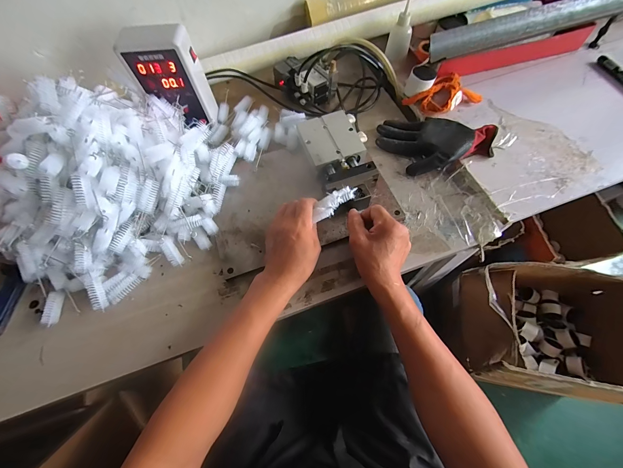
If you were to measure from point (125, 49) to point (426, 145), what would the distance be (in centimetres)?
54.0

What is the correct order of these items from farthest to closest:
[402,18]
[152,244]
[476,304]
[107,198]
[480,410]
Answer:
[476,304] > [402,18] > [152,244] > [107,198] > [480,410]

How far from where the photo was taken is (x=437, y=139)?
508 mm

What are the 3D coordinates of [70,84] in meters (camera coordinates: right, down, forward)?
(-0.361, -0.225, 0.410)

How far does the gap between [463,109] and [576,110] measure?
24.1cm

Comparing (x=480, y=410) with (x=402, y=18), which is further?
(x=402, y=18)

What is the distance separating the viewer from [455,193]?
48.5 cm

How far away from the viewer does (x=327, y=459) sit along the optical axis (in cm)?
42.6

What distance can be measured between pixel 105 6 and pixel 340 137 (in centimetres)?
51.9

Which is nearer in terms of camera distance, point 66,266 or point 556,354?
point 66,266

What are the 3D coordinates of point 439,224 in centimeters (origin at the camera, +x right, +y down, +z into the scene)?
(21.9, -1.5, 46.4)

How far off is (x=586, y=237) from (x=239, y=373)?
1.29m

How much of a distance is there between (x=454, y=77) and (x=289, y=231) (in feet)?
1.62

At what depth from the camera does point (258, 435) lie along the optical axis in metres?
0.49

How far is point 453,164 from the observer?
500 millimetres

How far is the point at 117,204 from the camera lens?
41.0cm

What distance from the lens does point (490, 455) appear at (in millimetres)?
281

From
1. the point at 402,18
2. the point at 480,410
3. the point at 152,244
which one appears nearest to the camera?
the point at 480,410

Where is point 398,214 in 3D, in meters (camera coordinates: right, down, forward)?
(0.149, -0.033, 0.468)

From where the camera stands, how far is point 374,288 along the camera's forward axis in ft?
1.25

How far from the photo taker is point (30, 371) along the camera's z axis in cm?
40.3

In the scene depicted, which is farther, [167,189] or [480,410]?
[167,189]

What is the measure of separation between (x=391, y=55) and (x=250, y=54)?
12.11 inches
